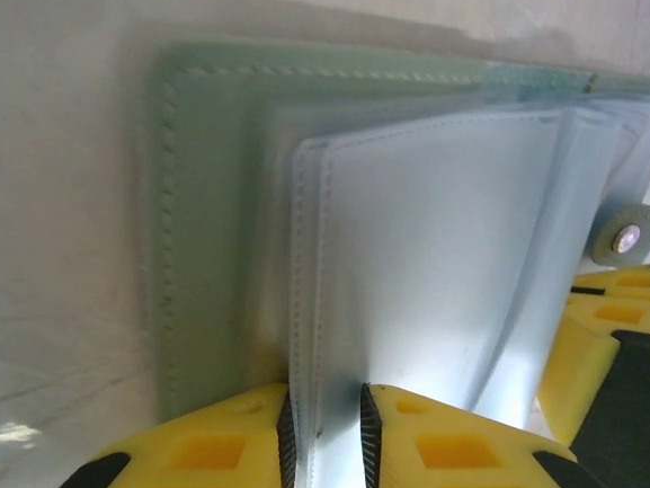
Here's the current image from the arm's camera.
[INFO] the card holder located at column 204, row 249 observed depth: 3 inches
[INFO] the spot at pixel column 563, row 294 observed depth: 5 inches
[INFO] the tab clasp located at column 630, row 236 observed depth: 5 inches
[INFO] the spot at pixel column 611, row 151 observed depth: 4 inches
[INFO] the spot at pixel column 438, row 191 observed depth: 3 inches
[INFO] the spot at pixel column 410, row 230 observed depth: 3 inches
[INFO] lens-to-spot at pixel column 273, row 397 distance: 3 inches
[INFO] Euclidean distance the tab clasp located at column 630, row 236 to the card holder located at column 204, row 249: 5 inches
